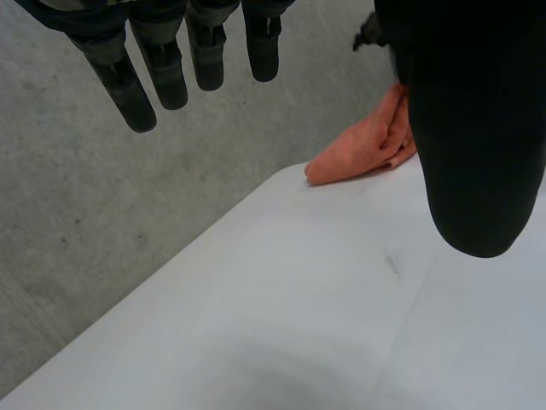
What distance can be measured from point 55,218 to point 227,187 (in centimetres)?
37.5

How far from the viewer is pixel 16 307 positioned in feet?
1.741

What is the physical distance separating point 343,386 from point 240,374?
0.105 meters

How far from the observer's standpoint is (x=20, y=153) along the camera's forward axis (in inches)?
21.72

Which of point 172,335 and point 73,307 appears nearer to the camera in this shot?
point 172,335

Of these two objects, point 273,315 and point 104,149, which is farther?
point 104,149

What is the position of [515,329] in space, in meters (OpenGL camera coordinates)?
(0.163, -0.082, -0.224)

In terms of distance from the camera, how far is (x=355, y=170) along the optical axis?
0.578 meters

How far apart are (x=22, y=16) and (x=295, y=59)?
28.22 inches

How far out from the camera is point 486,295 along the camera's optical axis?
258 mm

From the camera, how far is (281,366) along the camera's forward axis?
291 mm

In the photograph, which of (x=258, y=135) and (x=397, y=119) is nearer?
(x=397, y=119)

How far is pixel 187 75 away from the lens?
779 millimetres

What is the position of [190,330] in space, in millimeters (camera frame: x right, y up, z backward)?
(-103, -152, -415)

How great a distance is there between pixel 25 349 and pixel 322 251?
19.83 inches

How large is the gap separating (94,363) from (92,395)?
0.250 ft

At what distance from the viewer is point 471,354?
8.76 inches

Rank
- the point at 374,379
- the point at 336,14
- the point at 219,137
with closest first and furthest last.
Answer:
the point at 374,379 → the point at 219,137 → the point at 336,14

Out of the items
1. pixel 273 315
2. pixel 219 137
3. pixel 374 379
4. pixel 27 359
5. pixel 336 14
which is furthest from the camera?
pixel 336 14

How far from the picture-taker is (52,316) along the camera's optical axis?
1.844ft

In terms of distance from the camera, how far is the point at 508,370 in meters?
0.204

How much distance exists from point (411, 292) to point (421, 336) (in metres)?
0.051

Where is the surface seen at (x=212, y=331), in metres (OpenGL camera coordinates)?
(-0.071, -0.144, -0.387)
